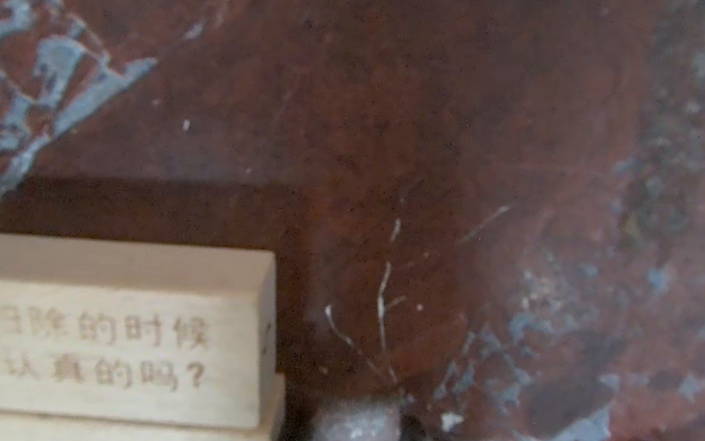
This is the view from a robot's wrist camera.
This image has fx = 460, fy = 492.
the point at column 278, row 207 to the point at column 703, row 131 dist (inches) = 3
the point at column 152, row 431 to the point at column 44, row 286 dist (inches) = 1
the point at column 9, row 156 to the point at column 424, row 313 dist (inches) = 3
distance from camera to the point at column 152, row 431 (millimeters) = 83
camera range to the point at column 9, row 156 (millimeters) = 80
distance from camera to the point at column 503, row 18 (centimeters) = 7
